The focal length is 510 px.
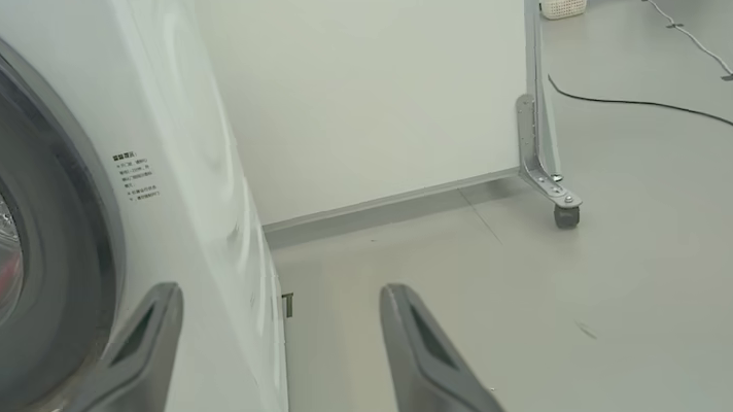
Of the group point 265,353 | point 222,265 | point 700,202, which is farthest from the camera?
point 700,202

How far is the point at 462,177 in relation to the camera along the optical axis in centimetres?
111.6

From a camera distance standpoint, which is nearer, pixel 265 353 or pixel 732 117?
pixel 265 353

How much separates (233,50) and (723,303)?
84.0 cm

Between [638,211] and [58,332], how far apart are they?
3.242 feet

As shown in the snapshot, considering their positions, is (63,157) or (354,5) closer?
(63,157)

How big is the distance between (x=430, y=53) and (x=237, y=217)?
1.695 ft

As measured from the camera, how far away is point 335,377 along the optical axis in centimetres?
74.7

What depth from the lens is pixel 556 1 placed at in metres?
2.521

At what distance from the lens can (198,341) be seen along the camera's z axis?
483 mm

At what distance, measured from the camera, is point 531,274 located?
0.914m

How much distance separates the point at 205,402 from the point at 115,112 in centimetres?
32.1

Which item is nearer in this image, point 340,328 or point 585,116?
point 340,328

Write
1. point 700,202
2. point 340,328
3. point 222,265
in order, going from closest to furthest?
1. point 222,265
2. point 340,328
3. point 700,202

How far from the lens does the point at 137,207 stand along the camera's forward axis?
0.413 meters

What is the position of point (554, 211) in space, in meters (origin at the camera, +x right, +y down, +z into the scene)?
(0.337, 0.014, 1.023)

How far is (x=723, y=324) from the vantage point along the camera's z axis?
2.450 feet

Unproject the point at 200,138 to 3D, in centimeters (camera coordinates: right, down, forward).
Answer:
(-17.5, -7.3, 52.7)

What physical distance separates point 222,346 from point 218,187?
0.184 metres

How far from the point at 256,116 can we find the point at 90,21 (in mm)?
623

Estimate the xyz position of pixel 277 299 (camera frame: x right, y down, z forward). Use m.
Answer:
(-0.149, 0.158, 0.850)

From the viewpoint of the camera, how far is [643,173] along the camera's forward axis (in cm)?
115.9

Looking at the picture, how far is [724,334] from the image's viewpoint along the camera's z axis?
2.403 ft
